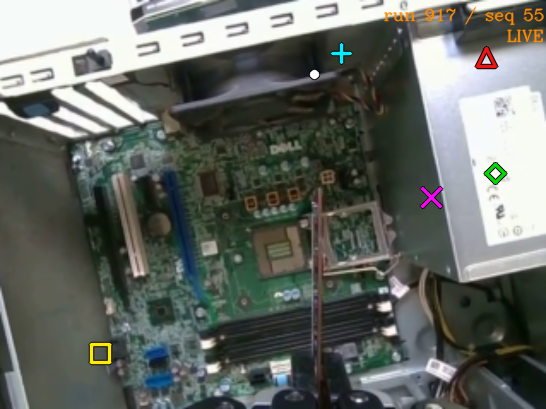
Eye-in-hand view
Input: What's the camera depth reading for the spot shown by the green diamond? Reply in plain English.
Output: The spot shown by the green diamond has a depth from the camera of 0.223 m.
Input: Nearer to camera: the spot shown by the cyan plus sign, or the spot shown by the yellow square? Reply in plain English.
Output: Between the spot shown by the cyan plus sign and the spot shown by the yellow square, the one that comes first in depth is the spot shown by the cyan plus sign.
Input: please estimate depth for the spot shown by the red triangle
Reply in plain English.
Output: The depth of the spot shown by the red triangle is 0.224 m.
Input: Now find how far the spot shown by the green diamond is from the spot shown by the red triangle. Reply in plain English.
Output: The spot shown by the green diamond lies at a distance from the spot shown by the red triangle of about 0.060 m.
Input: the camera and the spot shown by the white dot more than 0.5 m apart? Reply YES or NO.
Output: NO
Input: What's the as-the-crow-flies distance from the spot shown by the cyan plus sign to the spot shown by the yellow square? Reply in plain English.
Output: The 3D distance between the spot shown by the cyan plus sign and the spot shown by the yellow square comes to 0.294 m.
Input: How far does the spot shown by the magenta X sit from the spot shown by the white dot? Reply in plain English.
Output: In the real scene, the spot shown by the white dot and the spot shown by the magenta X are separated by 0.094 m, point to point.
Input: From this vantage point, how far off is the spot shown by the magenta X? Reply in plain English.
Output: The z-distance from the camera to the spot shown by the magenta X is 0.242 m.
